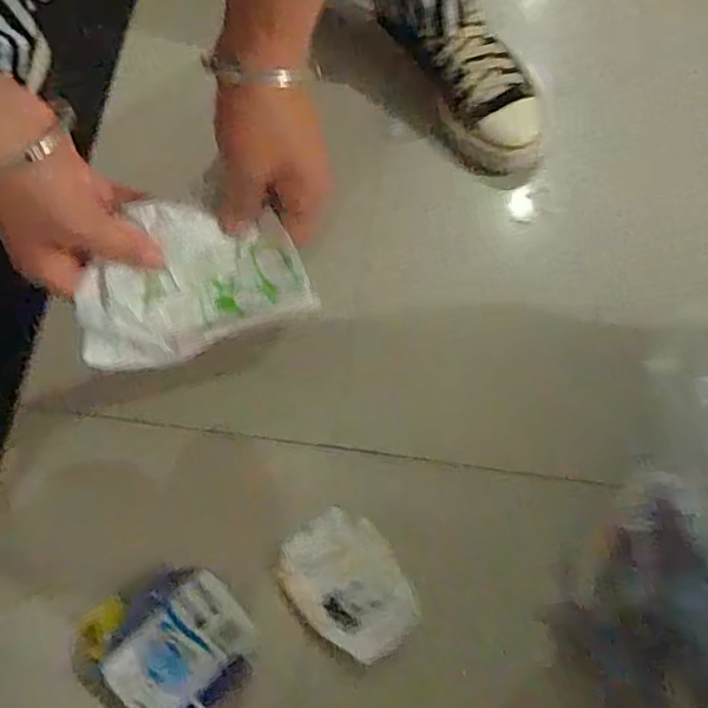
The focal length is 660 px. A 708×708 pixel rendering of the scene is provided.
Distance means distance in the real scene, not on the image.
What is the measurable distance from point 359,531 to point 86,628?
0.232 metres

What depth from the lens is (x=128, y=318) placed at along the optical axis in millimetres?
379

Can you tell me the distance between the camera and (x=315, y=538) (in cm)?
53.7

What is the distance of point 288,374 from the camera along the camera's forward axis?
61.8cm

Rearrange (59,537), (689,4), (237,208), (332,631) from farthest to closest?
(689,4)
(59,537)
(332,631)
(237,208)

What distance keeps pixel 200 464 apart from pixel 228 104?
1.113ft

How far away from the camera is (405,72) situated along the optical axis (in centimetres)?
64.3

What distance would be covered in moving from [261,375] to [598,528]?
0.317m

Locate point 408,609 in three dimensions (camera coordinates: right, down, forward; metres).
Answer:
(0.043, 0.198, 0.508)

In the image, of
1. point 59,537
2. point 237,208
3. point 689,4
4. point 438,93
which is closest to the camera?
point 237,208

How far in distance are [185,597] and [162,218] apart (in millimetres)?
289

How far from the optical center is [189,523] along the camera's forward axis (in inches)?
22.41

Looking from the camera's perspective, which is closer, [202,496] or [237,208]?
[237,208]

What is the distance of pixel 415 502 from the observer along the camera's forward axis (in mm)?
577

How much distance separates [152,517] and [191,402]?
0.104 metres

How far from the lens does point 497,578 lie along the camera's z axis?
53.7 cm

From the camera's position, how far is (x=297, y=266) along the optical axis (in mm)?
385

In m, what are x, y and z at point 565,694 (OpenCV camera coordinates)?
(0.157, 0.253, 0.487)

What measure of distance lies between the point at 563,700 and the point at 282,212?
1.329 ft

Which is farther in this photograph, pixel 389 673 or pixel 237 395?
pixel 237 395

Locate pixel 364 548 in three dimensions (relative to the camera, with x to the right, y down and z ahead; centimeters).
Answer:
(0.8, 15.8, 53.3)

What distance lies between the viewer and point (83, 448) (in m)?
0.580

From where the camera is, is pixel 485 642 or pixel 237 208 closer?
pixel 237 208
